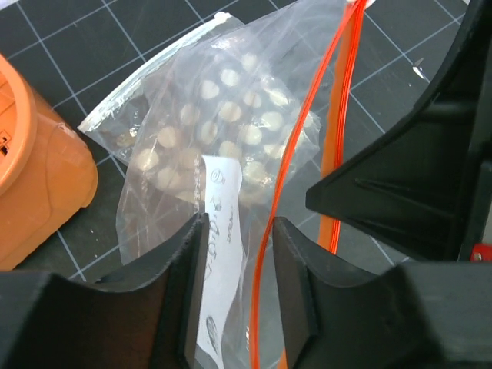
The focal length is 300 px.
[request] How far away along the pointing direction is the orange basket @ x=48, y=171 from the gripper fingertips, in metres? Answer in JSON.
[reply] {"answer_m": 0.104}
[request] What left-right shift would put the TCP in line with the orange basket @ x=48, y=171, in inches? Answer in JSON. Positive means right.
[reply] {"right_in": -6.9}
